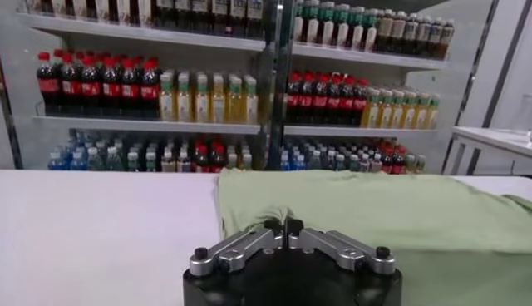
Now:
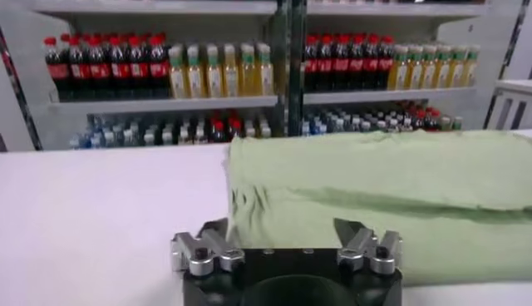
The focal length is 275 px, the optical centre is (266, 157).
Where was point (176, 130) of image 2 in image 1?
[160, 151]
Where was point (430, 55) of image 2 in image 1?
[398, 99]
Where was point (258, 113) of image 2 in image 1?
[241, 139]
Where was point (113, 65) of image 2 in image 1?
[104, 84]
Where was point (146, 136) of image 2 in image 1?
[130, 154]
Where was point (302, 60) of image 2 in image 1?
[285, 94]
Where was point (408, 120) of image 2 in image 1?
[378, 156]
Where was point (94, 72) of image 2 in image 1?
[85, 89]
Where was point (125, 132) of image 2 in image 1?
[109, 149]
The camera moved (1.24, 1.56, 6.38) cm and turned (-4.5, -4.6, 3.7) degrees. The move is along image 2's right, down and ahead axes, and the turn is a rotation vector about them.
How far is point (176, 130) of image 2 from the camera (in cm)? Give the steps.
In image 1: (160, 151)
Lens distortion: small
With the camera's turn undone = (160, 151) rotated by (4.5, 4.6, -3.7) degrees = (183, 136)
Disparity in x = 183 - 176 = 7 px, too small to triangulate
Depth: about 126.2 cm
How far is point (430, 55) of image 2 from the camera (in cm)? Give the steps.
In image 1: (398, 99)
Lens distortion: small
With the camera's turn undone = (398, 99) rotated by (4.5, 4.6, -3.7) degrees = (425, 63)
Disparity in y = 63 - 55 = 8 px, too small to triangulate
Depth: about 122.1 cm
